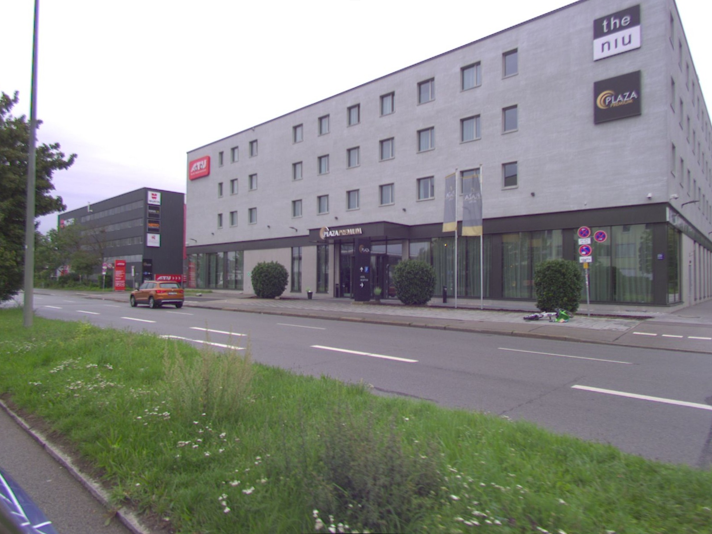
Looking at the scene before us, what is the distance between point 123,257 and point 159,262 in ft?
20.5

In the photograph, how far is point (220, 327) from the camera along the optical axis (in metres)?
15.2

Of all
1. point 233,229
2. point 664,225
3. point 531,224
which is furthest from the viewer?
point 233,229

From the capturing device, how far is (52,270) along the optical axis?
64664 millimetres

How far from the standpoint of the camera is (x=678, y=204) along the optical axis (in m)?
22.4

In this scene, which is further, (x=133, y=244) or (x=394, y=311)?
(x=133, y=244)

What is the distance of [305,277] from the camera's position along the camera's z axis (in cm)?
3627

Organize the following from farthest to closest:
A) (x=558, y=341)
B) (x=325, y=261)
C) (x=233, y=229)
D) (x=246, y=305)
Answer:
(x=233, y=229) → (x=325, y=261) → (x=246, y=305) → (x=558, y=341)

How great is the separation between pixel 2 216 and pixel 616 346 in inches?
771

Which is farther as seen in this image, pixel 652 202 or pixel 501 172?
pixel 501 172

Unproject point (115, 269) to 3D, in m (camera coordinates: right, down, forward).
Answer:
(-27.81, 0.24, 51.45)

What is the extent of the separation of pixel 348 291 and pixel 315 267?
14.0 feet

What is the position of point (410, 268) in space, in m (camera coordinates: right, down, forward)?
(2.87, 0.05, 23.28)

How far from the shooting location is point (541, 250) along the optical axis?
23851 millimetres

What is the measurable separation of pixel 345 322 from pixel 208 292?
2952 cm

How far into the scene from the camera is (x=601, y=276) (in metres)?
24.6

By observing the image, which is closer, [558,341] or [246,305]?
[558,341]

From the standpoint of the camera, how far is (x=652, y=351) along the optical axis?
10.8 meters

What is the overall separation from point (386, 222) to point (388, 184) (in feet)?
14.0

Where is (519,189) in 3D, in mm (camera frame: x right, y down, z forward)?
(9008, -4145, 24387)

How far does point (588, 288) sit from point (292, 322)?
37.9 feet

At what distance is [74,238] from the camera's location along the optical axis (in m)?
60.6

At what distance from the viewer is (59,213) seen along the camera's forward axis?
18995 millimetres
